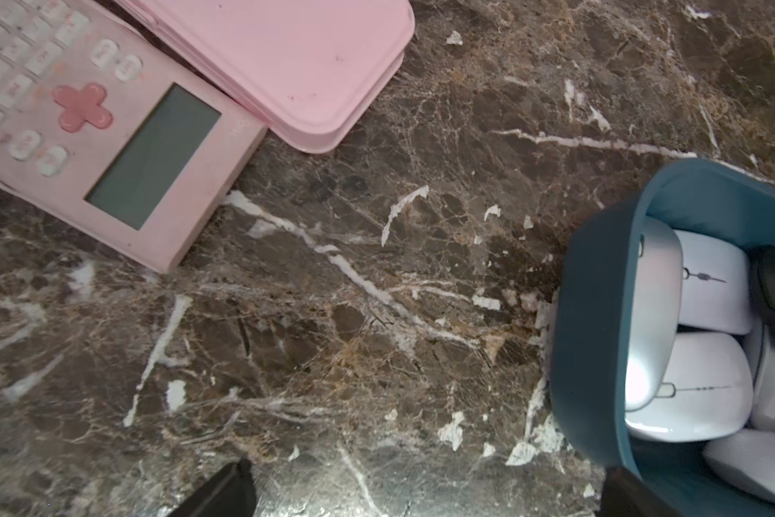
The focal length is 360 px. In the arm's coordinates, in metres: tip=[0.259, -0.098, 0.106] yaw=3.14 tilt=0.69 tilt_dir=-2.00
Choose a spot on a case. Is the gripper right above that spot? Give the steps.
Case: at (254, 28)
Going straight down, the gripper lands at: (364, 411)
Error right in the picture ≈ -0.057 m
Error up in the picture ≈ 0.159 m
Picture right, in the arm's axes = (cos(yaw), sin(yaw)) = (cos(3.14), sin(3.14)) = (-1.000, 0.002)
Picture up, in the arm's axes = (-sin(yaw), cos(yaw)) = (-0.002, -1.000)
Move = error right × picture right + error up × picture up = -0.057 × (-1.000, 0.002) + 0.159 × (-0.002, -1.000) = (0.057, -0.159) m
New position = tip + move = (0.259, -0.098) + (0.057, -0.159) = (0.316, -0.257) m
Length of the move = √(0.057² + (-0.159)²) = 0.169 m
Lined up (within 0.02 m)? 0.169 ≥ 0.02, so no
